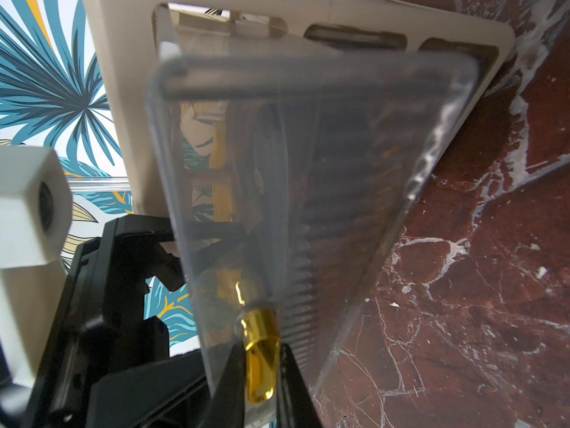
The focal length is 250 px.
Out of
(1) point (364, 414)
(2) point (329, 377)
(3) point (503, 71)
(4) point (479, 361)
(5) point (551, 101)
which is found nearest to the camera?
(5) point (551, 101)

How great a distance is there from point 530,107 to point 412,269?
15.4 cm

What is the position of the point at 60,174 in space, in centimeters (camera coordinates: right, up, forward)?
(-8.4, 1.4, 8.4)

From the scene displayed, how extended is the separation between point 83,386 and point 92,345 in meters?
0.016

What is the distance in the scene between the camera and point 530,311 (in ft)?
0.612

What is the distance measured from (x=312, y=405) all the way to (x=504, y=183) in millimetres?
208

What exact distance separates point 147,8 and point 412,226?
272mm

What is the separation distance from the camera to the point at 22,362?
0.087m

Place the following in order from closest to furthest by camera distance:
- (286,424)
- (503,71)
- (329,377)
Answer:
(286,424) < (503,71) < (329,377)

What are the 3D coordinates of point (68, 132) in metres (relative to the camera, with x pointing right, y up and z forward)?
(-0.535, 0.187, 0.560)

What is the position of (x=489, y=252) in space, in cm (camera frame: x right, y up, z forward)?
(15.2, -2.7, 20.8)

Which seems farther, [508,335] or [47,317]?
[508,335]

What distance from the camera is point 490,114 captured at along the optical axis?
0.203m

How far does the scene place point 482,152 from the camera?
20.9 cm

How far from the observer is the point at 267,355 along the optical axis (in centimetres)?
8.7

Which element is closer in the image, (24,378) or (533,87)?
(24,378)

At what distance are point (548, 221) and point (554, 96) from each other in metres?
0.071

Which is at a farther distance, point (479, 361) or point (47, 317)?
point (479, 361)

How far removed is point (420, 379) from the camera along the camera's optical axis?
10.72 inches

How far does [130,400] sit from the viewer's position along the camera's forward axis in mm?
88

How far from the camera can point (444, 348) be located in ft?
0.806

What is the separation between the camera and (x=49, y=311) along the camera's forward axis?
10.6cm

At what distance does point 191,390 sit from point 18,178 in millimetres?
92
